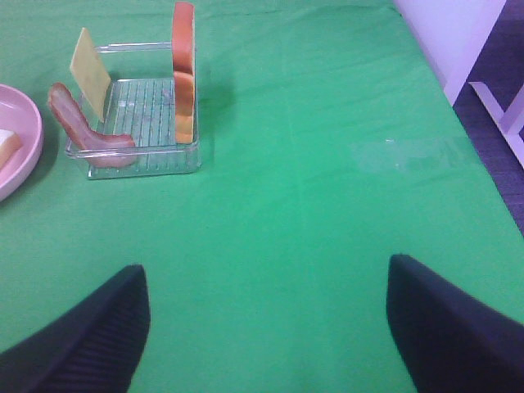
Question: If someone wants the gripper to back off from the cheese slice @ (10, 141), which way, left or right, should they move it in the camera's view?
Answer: right

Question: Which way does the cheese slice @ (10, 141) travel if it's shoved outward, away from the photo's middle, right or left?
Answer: left

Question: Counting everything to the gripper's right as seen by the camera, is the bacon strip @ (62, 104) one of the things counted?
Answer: no

